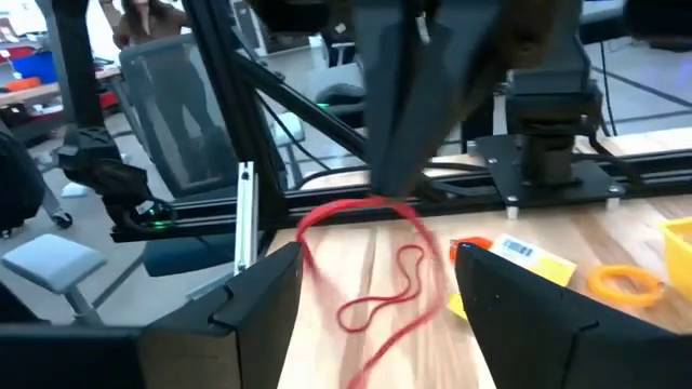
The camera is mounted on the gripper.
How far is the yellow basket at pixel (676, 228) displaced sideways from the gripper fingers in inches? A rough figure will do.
10 in to the right
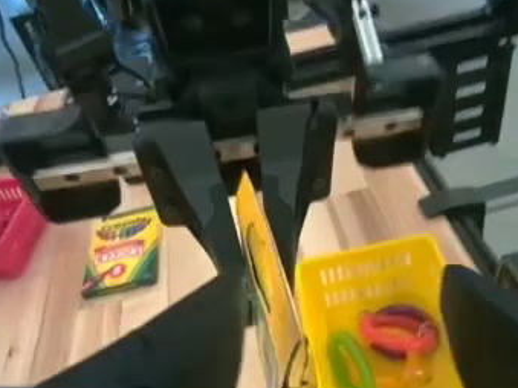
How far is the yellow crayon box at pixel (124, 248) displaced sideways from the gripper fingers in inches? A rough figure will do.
8 in to the left
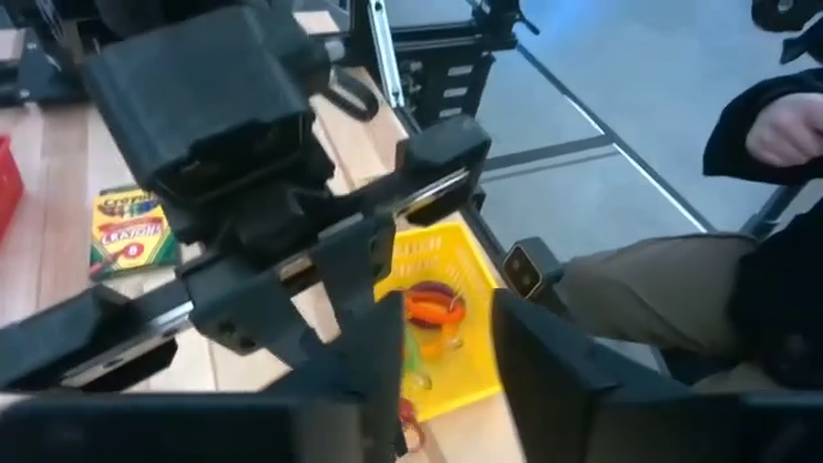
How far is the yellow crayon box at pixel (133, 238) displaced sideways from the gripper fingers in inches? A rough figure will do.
11 in to the left
